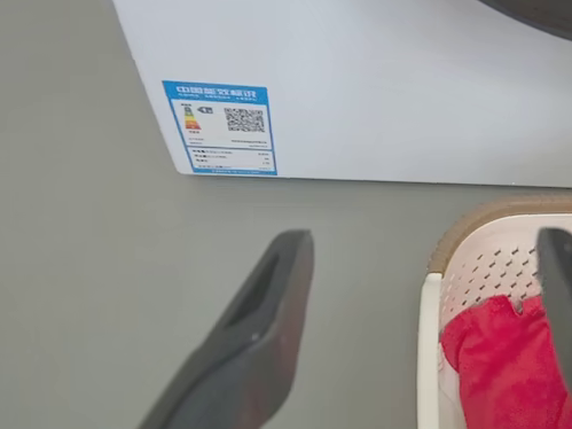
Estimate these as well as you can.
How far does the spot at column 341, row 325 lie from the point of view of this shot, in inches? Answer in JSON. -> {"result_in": 18.0}
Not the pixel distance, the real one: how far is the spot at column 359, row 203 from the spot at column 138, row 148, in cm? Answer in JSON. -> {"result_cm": 20.7}
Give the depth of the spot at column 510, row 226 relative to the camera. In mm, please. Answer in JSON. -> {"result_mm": 377}
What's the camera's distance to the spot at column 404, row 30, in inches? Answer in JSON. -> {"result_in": 14.1}
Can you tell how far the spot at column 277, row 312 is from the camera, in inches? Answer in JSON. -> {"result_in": 3.5}
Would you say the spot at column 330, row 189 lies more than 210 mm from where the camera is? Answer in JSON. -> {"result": true}
